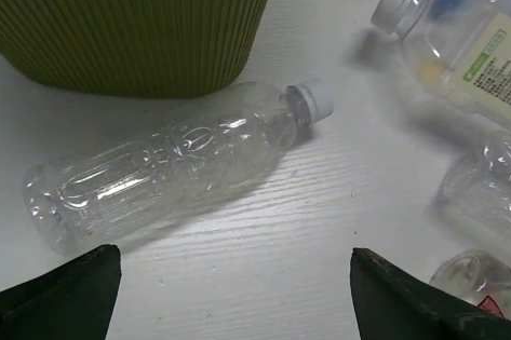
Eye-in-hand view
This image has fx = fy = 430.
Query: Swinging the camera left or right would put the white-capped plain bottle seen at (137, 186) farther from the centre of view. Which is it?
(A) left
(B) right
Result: B
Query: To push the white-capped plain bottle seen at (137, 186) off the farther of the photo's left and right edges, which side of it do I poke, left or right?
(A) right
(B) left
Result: B
